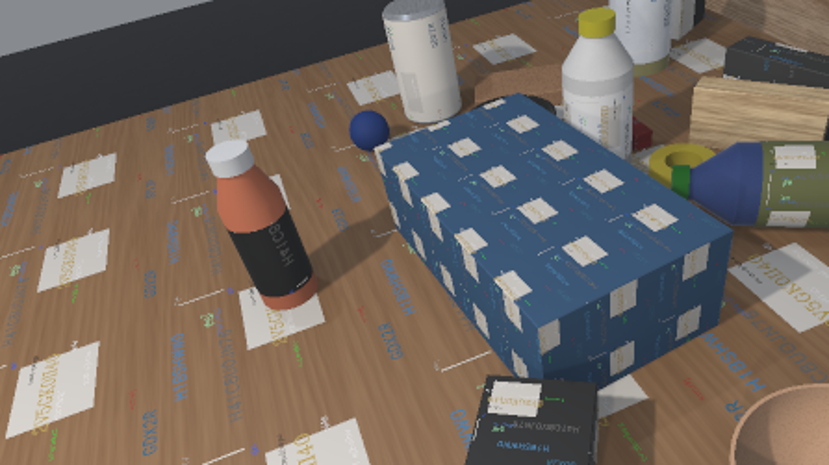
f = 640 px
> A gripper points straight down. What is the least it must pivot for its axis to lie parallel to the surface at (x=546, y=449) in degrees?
90°
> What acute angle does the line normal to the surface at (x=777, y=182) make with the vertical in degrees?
53°
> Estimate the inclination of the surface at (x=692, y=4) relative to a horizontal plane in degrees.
90°
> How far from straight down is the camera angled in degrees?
54°
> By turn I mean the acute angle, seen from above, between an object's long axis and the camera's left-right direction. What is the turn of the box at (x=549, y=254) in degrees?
66°
